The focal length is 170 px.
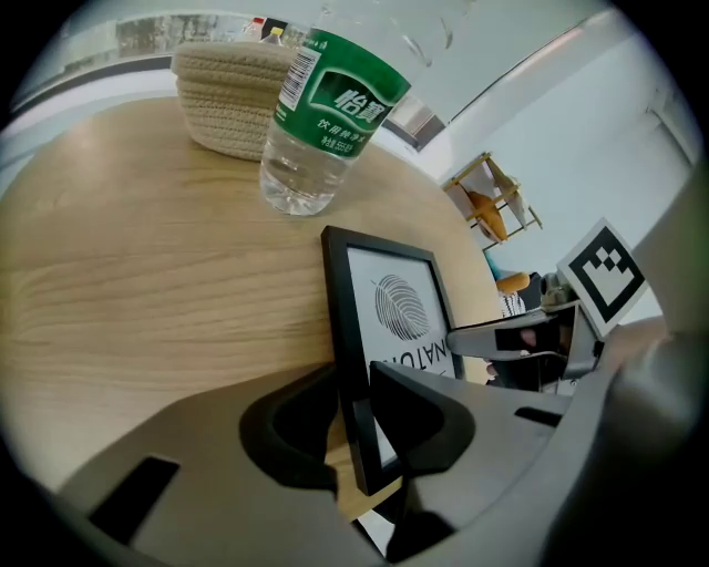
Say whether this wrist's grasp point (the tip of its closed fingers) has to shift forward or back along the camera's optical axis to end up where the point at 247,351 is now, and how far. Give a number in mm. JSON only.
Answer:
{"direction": "back", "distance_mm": 36}

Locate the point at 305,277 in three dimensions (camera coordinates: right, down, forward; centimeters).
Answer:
(-3.4, -0.3, 10.8)

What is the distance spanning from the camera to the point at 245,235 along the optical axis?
9.4cm

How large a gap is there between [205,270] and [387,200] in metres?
0.206

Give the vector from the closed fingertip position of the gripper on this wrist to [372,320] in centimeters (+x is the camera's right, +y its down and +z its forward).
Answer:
(0.4, -2.5, 1.0)

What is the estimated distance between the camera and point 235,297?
0.263 ft

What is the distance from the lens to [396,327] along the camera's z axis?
0.127 metres

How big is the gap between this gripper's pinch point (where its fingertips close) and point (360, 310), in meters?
0.034

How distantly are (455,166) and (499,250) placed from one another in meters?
1.029

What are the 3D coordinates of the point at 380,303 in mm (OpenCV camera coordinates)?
(18, 17, 127)

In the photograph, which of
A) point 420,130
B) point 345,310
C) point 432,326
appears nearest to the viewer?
point 345,310

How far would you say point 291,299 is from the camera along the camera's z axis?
9.8 centimetres

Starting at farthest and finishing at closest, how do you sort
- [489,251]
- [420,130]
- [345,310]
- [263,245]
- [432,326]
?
1. [489,251]
2. [420,130]
3. [432,326]
4. [345,310]
5. [263,245]

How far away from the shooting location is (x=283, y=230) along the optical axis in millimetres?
110

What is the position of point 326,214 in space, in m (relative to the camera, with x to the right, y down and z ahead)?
(-0.026, -0.059, 0.139)

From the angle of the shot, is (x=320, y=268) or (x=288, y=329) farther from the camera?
(x=320, y=268)

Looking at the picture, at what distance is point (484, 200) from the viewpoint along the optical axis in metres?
0.956

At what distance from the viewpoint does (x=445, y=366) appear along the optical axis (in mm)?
143

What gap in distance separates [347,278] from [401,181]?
241mm

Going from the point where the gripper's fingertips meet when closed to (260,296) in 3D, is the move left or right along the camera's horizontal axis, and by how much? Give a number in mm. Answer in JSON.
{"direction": "left", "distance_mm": 63}

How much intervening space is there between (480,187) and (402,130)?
2.214ft

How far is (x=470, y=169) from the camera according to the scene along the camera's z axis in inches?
31.23

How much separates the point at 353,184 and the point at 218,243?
0.154 m

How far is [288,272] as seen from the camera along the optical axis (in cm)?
10.2

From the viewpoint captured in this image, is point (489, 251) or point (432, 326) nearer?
point (432, 326)

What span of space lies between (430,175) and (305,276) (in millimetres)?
1111
